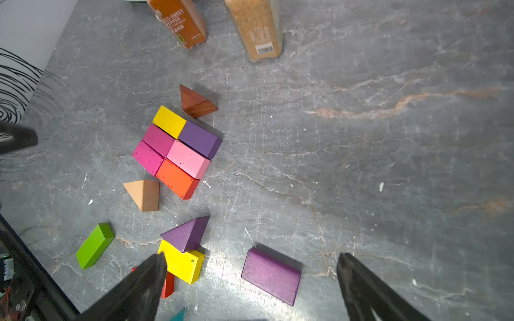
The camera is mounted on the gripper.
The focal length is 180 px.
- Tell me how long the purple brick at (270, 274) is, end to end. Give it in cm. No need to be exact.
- 6 centimeters.
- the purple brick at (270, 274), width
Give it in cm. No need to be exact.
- 3 centimeters.
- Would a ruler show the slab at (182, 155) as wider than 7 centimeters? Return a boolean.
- False
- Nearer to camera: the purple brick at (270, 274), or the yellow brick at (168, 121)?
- The purple brick.
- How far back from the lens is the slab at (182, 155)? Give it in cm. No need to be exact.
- 25 centimeters.
